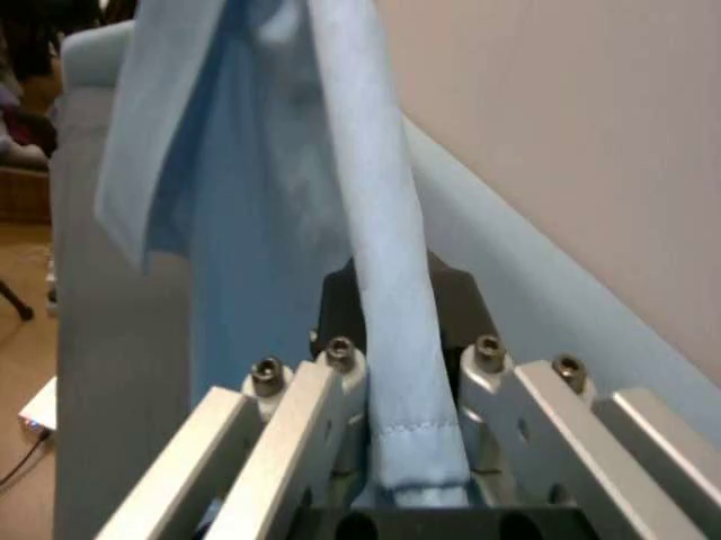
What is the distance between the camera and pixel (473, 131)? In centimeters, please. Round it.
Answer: I'd estimate 75 cm.
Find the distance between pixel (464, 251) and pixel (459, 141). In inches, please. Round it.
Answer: I'd say 8 in.
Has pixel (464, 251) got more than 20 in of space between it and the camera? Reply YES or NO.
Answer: YES
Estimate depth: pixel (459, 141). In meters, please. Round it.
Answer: About 0.78 m from the camera.
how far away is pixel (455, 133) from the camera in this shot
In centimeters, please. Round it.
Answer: About 78 cm from the camera.
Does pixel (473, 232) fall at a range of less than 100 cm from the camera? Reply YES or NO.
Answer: YES
